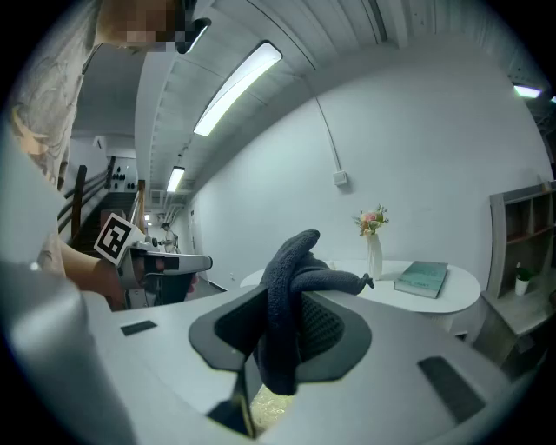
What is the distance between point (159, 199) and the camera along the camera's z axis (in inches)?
131.02

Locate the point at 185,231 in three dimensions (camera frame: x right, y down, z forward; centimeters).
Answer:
(-309.4, 32.7, 380.4)

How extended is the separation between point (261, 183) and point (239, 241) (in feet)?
2.662

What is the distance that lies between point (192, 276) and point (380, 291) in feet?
1.967

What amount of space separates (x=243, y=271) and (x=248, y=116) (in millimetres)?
2152

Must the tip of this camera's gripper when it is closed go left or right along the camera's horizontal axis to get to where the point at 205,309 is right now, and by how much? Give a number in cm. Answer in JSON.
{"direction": "left", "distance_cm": 3.4}

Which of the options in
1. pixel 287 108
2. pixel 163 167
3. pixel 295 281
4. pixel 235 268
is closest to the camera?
pixel 295 281

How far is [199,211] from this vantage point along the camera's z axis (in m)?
2.753

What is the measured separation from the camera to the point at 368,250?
50.6 cm

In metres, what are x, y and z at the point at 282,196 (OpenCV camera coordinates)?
(0.028, -0.230, 1.209)

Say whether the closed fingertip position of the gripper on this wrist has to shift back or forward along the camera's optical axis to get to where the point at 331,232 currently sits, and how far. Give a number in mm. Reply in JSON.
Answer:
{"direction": "forward", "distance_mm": 827}

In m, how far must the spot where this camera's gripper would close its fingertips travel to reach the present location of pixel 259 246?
1.376

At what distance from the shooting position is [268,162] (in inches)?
51.56

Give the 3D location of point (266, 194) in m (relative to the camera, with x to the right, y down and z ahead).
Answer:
(-0.139, -0.284, 1.347)

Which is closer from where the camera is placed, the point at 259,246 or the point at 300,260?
the point at 300,260

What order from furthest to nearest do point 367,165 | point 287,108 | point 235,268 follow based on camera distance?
point 235,268 > point 287,108 > point 367,165

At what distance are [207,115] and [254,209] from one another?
1125 mm

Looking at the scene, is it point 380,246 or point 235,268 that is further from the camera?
point 235,268

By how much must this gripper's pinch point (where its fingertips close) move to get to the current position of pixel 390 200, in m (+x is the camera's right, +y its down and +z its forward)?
(0.691, -0.185, 0.565)

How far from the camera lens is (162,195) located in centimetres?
295.6

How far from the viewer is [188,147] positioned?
181.5 cm

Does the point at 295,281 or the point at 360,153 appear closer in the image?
the point at 295,281

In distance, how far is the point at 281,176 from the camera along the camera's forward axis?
3.951 ft

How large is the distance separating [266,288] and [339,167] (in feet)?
3.251

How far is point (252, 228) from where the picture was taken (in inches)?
59.65

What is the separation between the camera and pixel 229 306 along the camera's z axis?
0.066 metres

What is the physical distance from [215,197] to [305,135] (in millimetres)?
1776
